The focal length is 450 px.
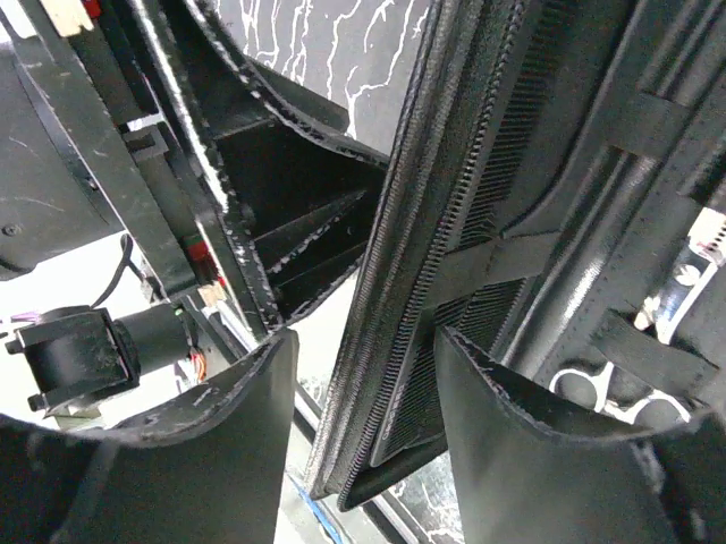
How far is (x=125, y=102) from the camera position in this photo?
0.344 ft

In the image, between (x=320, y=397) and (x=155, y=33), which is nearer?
(x=155, y=33)

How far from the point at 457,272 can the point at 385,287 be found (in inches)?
0.96

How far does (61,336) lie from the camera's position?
362 mm

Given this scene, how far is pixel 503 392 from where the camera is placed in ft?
0.287

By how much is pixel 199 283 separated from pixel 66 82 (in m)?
0.061

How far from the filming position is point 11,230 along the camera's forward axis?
0.372ft

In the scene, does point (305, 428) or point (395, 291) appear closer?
point (395, 291)

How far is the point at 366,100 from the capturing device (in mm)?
240

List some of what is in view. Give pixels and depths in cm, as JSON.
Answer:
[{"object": "open black case", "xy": [499, 170], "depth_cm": 11.9}]

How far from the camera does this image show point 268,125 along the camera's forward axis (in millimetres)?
105

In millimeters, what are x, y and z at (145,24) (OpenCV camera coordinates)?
(-39, -44, 76)

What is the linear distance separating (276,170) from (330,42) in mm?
161

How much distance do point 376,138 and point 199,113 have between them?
16.4 cm

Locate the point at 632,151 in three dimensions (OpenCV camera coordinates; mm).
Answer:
(96, -45, 159)

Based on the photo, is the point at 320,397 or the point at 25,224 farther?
the point at 320,397

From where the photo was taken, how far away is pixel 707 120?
14.4 cm

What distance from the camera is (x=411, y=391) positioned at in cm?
14.8
